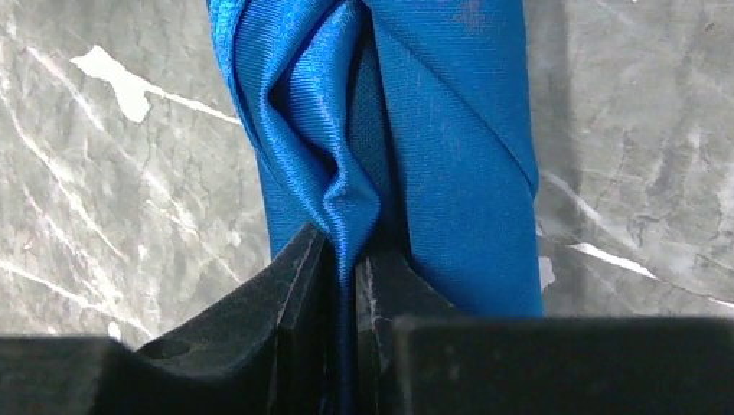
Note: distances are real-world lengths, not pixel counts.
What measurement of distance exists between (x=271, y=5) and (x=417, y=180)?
0.045 meters

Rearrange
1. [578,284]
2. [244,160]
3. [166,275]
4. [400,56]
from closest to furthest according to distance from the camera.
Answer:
[400,56]
[578,284]
[244,160]
[166,275]

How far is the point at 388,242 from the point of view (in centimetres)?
12.7

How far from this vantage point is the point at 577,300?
139 millimetres

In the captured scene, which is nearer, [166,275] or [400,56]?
[400,56]

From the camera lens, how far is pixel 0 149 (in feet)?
0.708

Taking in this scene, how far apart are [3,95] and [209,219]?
0.093 metres

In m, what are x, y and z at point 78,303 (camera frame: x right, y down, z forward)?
(-0.098, 0.032, 0.214)

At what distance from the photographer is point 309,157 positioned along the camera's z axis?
125 millimetres

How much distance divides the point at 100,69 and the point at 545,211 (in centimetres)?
13.7

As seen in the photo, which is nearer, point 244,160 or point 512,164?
point 512,164

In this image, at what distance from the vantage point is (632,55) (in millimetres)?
123

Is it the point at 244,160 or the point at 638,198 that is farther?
the point at 244,160

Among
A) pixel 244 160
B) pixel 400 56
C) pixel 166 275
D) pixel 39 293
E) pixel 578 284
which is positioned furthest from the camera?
pixel 39 293

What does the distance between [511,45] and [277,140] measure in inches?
1.94

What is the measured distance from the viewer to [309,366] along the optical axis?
10.2cm

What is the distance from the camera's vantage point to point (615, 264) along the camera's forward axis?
13.4 cm

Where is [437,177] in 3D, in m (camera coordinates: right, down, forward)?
(0.013, -0.006, 0.120)

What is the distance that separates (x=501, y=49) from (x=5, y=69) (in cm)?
17.3

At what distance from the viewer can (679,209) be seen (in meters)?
0.125

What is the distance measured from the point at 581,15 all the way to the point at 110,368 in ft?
0.385

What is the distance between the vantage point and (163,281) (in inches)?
7.64

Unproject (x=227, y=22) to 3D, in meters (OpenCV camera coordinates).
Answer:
(-0.028, -0.037, 0.123)
